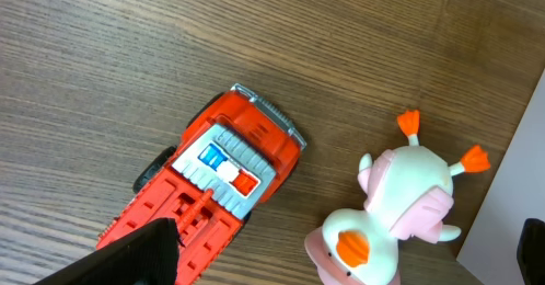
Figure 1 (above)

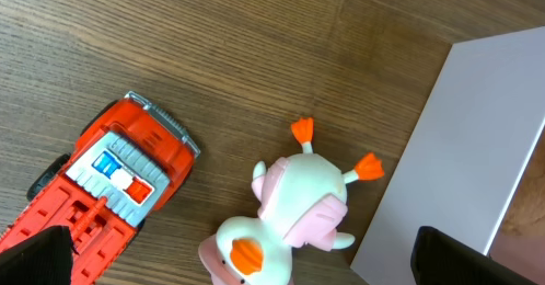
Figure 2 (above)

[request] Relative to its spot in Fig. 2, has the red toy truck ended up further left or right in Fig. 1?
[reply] right
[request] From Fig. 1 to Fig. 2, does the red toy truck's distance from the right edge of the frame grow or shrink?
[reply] grow
